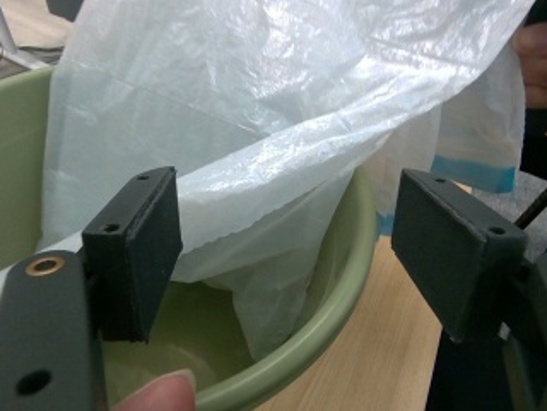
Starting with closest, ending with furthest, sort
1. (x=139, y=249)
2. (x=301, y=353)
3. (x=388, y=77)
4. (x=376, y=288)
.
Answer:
(x=139, y=249) → (x=301, y=353) → (x=388, y=77) → (x=376, y=288)

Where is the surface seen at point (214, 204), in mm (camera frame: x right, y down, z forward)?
(-21, 0, 134)

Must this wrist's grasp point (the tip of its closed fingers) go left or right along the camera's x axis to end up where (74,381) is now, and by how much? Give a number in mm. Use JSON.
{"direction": "left", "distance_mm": 29}

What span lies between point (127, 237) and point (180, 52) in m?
0.160

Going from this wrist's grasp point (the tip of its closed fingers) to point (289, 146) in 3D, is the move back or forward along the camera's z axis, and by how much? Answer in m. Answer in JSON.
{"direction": "forward", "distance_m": 0.042}

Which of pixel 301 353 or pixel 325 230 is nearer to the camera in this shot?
pixel 301 353

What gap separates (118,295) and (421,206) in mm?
75

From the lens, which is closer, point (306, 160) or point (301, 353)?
point (301, 353)

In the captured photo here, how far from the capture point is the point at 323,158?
0.148 meters

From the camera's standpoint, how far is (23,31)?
76.08 inches

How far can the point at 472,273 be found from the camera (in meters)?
0.077

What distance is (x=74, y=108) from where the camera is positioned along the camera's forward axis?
0.219 m

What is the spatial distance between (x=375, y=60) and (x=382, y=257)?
263 millimetres

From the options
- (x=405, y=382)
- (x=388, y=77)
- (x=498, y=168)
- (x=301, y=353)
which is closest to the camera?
(x=301, y=353)

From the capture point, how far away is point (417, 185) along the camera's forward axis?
0.318ft

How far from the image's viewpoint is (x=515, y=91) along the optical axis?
0.709ft

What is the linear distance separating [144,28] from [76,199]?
0.361 feet

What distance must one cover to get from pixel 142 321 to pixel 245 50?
15.8 centimetres

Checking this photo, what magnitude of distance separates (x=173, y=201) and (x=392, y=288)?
32.0 cm

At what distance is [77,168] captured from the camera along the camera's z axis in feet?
0.737

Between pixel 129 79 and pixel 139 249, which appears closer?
pixel 139 249

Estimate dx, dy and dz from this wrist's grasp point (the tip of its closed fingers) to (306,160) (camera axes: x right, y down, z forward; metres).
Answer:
(0.010, -0.013, 0.039)

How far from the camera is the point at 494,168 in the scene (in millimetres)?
244

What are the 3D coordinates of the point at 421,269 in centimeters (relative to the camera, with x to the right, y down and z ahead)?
(3.8, 1.7, 9.6)

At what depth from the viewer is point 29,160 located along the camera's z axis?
8.79 inches

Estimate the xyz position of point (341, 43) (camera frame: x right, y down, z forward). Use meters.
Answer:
(0.034, -0.081, 0.185)

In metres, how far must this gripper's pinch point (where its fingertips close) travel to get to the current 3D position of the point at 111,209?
0.047
